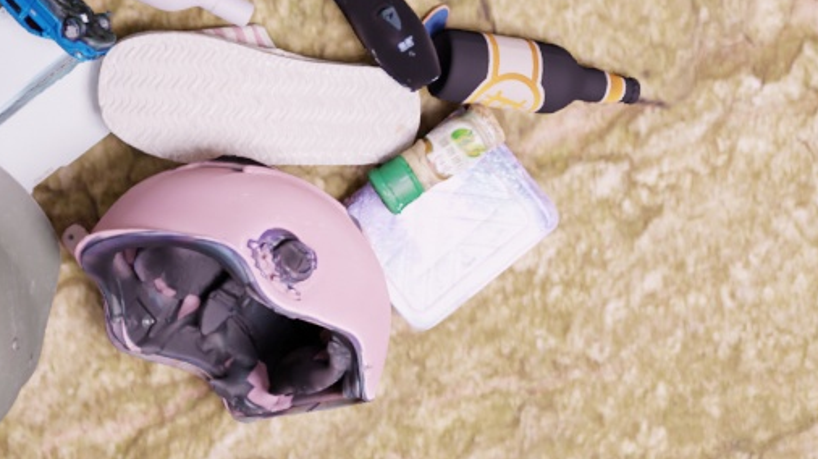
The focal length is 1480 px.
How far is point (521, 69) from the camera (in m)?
1.190
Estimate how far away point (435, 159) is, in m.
1.166
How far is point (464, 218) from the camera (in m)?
1.203
